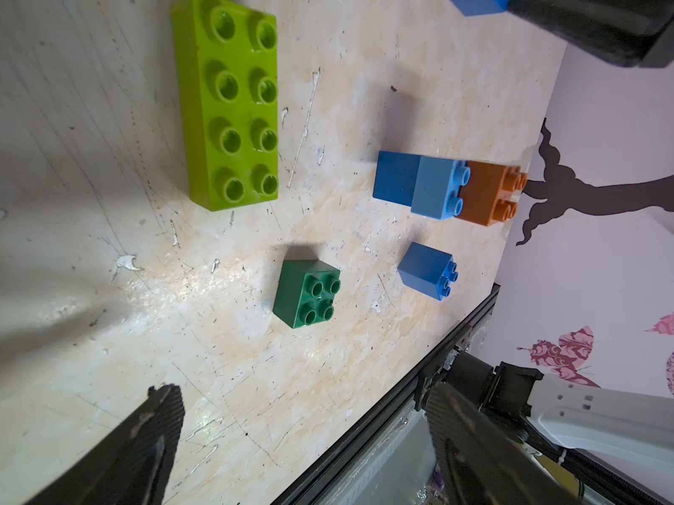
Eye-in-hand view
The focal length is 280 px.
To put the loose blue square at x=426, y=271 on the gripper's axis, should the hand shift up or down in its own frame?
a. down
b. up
a. down
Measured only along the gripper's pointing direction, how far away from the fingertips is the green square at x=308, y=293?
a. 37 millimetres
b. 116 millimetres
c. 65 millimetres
c. 65 millimetres
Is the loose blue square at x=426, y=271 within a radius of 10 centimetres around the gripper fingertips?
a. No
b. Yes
a. No
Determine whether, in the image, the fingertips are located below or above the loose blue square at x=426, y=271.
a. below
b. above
a. below
